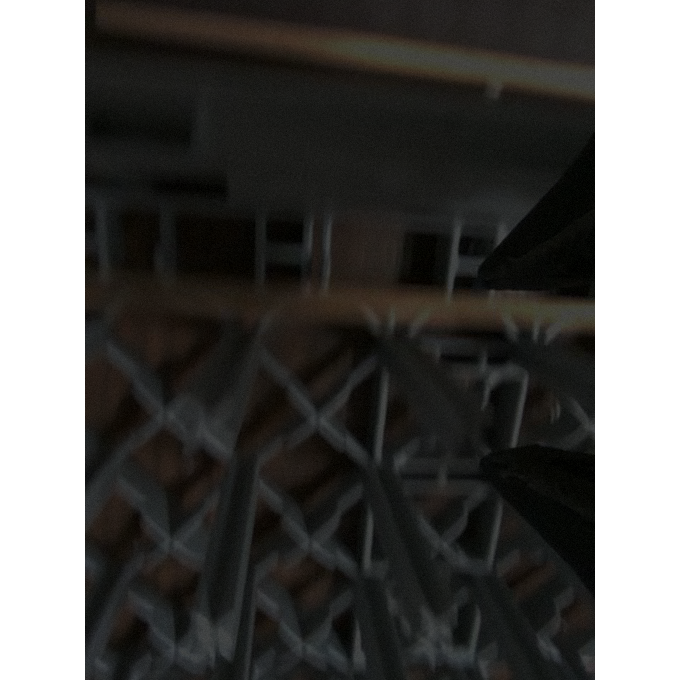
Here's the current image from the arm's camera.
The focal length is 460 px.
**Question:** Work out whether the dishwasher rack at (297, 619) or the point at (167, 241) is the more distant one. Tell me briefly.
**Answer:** Probably the dishwasher rack at (297, 619).

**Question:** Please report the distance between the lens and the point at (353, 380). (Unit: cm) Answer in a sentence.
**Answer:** The point at (353, 380) sits about 17.2 cm away.

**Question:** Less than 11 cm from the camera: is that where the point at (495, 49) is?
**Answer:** No

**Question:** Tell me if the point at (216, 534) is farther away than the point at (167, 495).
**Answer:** No

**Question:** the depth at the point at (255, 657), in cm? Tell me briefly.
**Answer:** About 19.9 cm.

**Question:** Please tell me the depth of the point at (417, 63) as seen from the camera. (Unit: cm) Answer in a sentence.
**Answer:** That's 15.9 cm.

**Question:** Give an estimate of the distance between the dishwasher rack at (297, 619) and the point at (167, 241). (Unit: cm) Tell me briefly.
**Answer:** Just about 16.6 cm.

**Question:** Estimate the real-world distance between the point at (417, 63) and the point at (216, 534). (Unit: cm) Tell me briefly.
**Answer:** roughly 16.2 cm

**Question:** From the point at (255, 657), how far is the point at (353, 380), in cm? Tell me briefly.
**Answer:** Looks like 14.0 cm.

